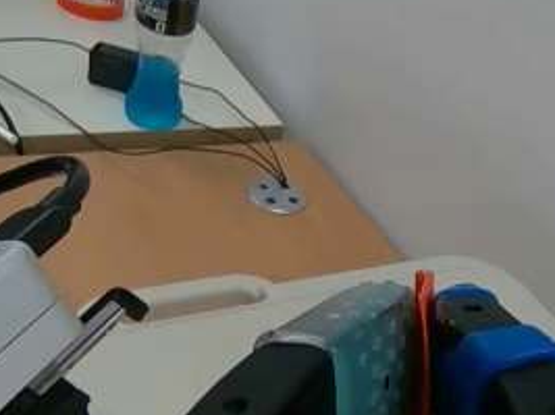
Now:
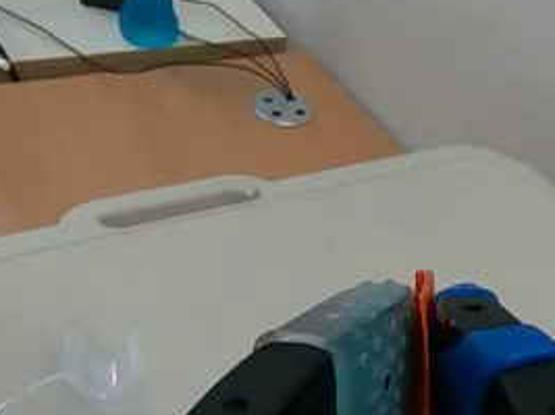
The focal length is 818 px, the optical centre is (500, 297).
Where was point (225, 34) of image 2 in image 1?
[225, 120]
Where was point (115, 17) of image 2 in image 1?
[122, 98]
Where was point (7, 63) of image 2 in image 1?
[14, 137]
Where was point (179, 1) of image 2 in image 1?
[185, 85]
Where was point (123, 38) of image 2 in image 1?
[128, 118]
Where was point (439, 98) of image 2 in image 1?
[429, 199]
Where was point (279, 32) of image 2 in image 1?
[277, 120]
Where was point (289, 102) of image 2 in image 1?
[284, 190]
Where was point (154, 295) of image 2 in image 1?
[164, 392]
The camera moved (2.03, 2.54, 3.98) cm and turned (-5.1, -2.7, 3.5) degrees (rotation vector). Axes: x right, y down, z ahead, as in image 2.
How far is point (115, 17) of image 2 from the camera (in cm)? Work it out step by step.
Same point in image 1: (122, 98)
Lens distortion: small
Corrected for the turn = (122, 98) rotated by (5.1, 2.7, -3.5) degrees = (146, 47)
Shift in x = 146 − 115 = 31 px
Pixels from centre = 146 − 500 = -354 px
Depth = (focal length × move right − pixels from centre × move ahead) / shift = (818 × 2.03 − (-354) × 3.98) / 31 = (1660.54 − (-1408.92)) / 31 = 3069.46 / 31 = 99.0 cm
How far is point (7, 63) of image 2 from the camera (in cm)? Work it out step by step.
Same point in image 1: (14, 137)
Lens distortion: too large to triangulate
Estimated depth ≈ 88.4 cm
